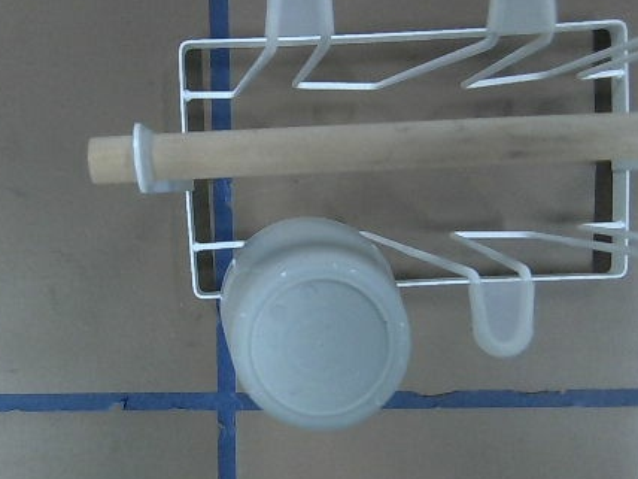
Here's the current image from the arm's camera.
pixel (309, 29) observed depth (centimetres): 21.4
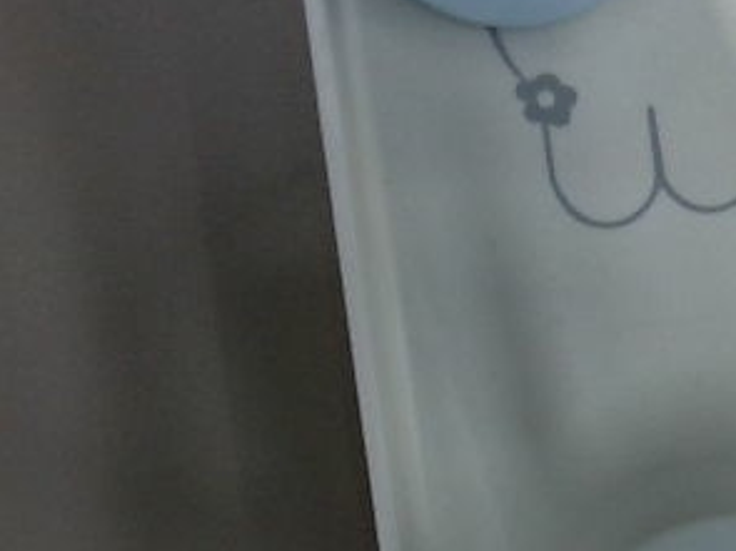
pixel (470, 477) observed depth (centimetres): 19.7
